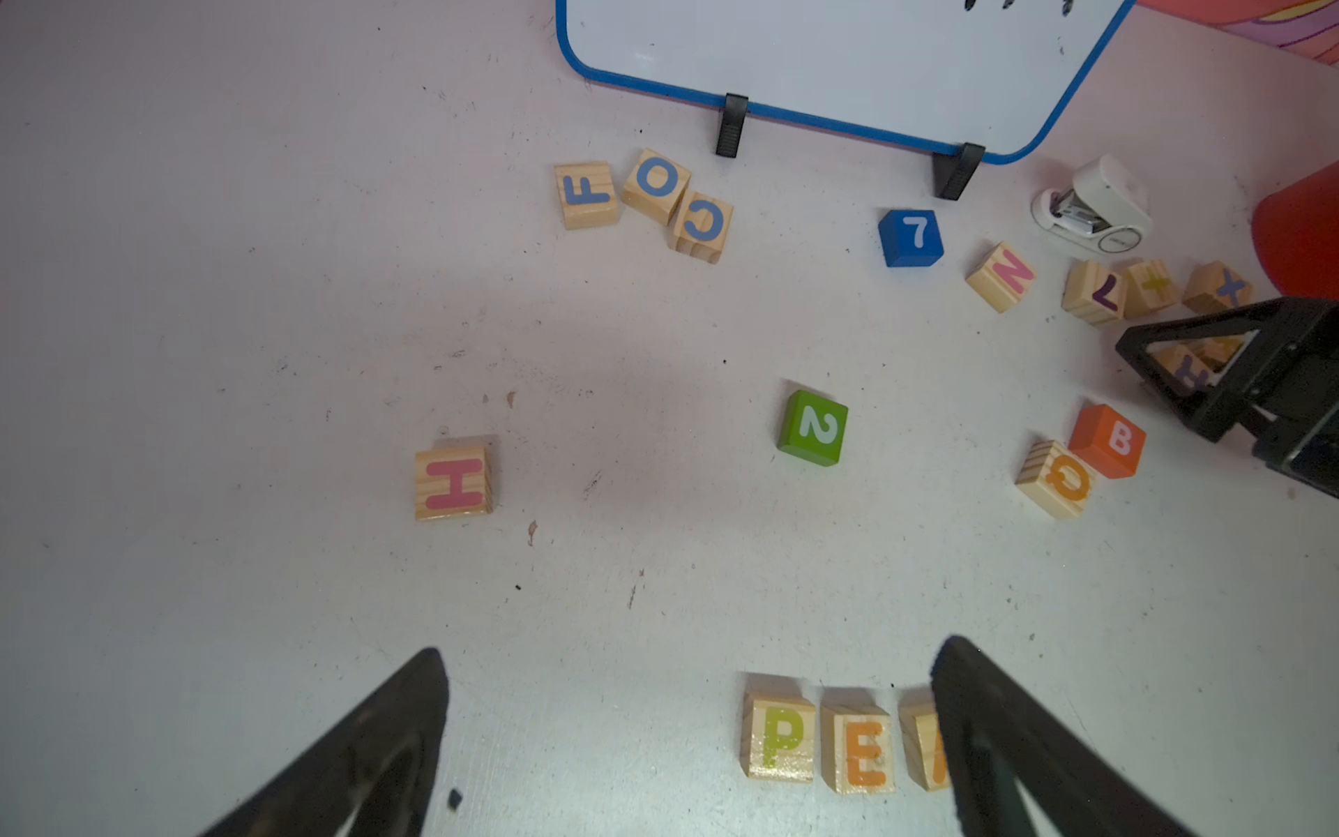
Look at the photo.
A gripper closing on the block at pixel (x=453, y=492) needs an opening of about three centimetres.
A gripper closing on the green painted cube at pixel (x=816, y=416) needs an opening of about three centimetres.
